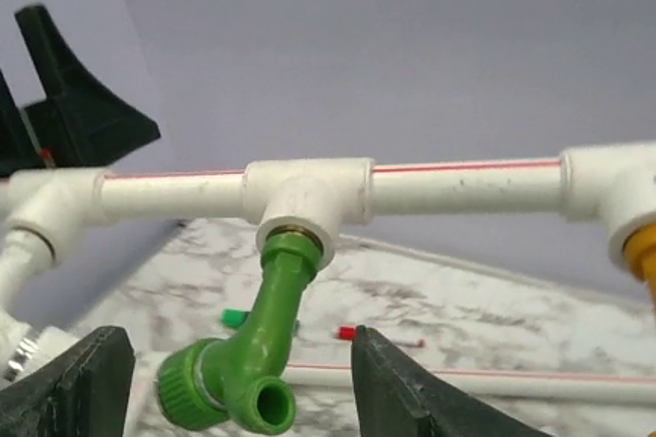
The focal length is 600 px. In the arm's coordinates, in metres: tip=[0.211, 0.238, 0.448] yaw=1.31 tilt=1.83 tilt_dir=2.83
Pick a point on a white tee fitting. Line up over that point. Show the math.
White tee fitting: at (312, 195)
Going straight down, the gripper lands: below the image
Error right in the image ≈ 0.023 m
Error up in the image ≈ 0.130 m
Image right, in the arm's axes = (cos(yaw), sin(yaw)) = (cos(1.31), sin(1.31)) = (0.258, 0.966)
Image up, in the arm's axes = (-sin(yaw), cos(yaw)) = (-0.966, 0.258)
Move = error right × image right + error up × image up = 0.023 × (0.258, 0.966) + 0.130 × (-0.966, 0.258) = (-0.120, 0.056) m
Goal = tip + move = (0.211, 0.238) + (-0.120, 0.056) = (0.091, 0.294) m
Length of the move = √((-0.120)² + 0.056²) = 0.132 m
Already lined up (within 0.02 m)? 0.132 ≥ 0.02, so no
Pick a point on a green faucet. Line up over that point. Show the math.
Green faucet: at (212, 381)
Going straight down, the gripper lands: below the image
Error right in the image ≈ -0.028 m
Error up in the image ≈ 0.057 m
Image right, in the arm's axes = (cos(yaw), sin(yaw)) = (cos(1.31), sin(1.31)) = (0.258, 0.966)
Image up, in the arm's axes = (-sin(yaw), cos(yaw)) = (-0.966, 0.258)
Move = error right × image right + error up × image up = -0.028 × (0.258, 0.966) + 0.057 × (-0.966, 0.258) = (-0.062, -0.012) m
Goal = tip + move = (0.211, 0.238) + (-0.062, -0.012) = (0.149, 0.226) m
Length of the move = √((-0.062)² + (-0.012)²) = 0.063 m
Already lined up (within 0.02 m)? 0.063 ≥ 0.02, so no
